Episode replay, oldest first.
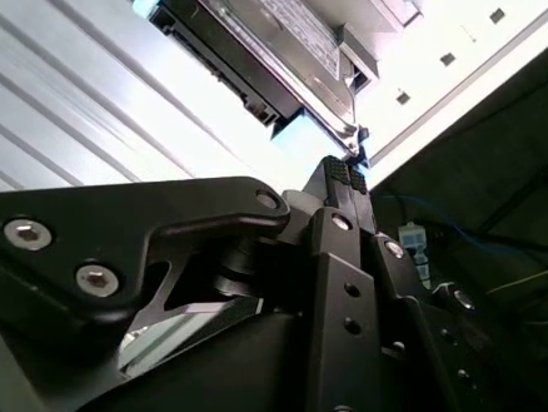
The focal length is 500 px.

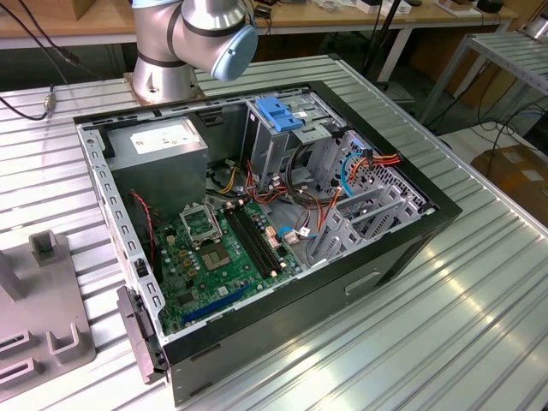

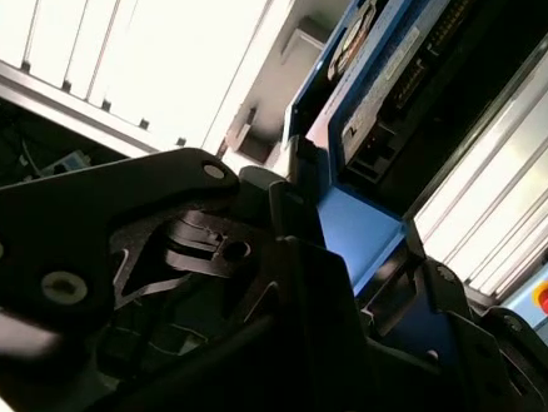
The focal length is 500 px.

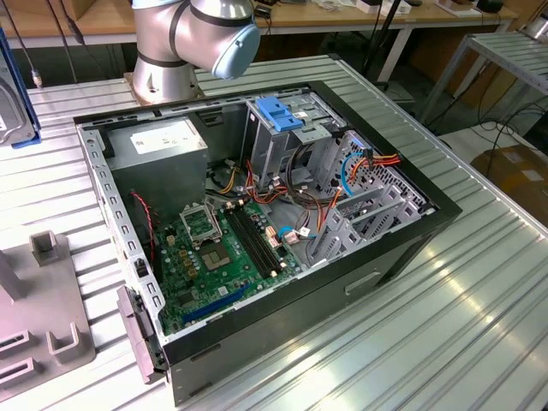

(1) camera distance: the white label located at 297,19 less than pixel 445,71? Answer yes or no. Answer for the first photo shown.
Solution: yes
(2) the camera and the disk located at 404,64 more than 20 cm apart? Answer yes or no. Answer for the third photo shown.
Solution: no
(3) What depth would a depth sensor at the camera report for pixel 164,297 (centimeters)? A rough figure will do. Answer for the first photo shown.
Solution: Roughly 10 cm from the viewpoint.
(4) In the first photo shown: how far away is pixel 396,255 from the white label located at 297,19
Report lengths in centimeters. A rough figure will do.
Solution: About 18 cm, straight-line.
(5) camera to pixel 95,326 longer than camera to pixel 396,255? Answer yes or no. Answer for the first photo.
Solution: no
